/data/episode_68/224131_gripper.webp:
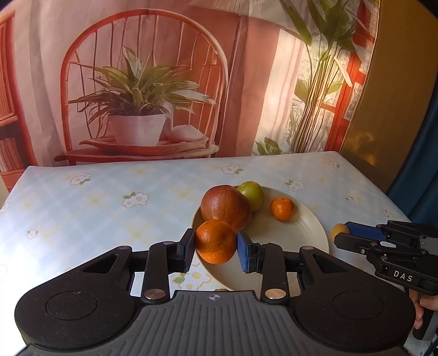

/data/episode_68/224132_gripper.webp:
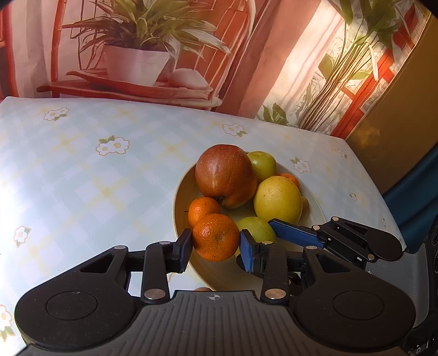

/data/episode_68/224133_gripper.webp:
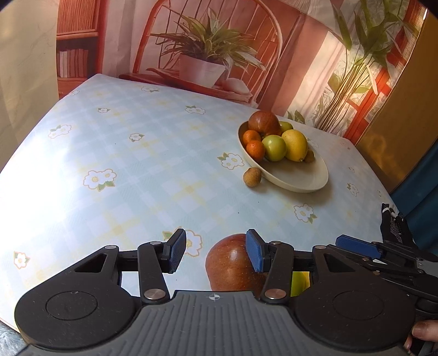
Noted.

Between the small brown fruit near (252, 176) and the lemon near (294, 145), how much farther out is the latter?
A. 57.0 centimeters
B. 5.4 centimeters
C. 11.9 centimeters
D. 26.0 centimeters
B
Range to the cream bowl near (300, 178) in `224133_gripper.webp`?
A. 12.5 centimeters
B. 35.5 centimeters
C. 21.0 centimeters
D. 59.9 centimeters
B
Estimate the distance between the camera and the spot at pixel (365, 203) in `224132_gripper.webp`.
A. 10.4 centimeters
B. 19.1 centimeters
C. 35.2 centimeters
C
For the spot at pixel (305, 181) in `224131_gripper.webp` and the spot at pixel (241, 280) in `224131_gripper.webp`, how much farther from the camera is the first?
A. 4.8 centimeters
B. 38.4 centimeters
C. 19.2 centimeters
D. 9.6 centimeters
C
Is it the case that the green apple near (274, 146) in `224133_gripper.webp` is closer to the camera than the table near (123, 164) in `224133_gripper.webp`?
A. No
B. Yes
A
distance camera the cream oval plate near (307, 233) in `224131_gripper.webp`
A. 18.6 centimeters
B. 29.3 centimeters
B
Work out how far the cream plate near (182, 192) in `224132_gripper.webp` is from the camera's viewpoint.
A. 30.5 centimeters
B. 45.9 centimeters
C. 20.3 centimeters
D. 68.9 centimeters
C
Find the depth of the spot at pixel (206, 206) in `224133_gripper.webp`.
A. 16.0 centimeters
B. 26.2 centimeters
B
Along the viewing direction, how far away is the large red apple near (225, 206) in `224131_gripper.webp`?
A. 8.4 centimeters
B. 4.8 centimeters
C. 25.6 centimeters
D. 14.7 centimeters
C
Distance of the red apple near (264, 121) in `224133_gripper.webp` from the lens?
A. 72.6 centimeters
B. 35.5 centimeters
B
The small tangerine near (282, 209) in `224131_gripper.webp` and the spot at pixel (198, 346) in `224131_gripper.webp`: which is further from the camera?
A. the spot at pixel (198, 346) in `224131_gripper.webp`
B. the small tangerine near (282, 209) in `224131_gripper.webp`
B
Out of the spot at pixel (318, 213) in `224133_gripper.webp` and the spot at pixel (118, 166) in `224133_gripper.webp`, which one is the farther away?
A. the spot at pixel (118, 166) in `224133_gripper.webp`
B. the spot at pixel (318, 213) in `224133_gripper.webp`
B
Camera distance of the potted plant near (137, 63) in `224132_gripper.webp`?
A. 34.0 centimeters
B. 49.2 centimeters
A
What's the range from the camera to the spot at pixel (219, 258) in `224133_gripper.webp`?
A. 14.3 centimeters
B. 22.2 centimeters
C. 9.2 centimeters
A
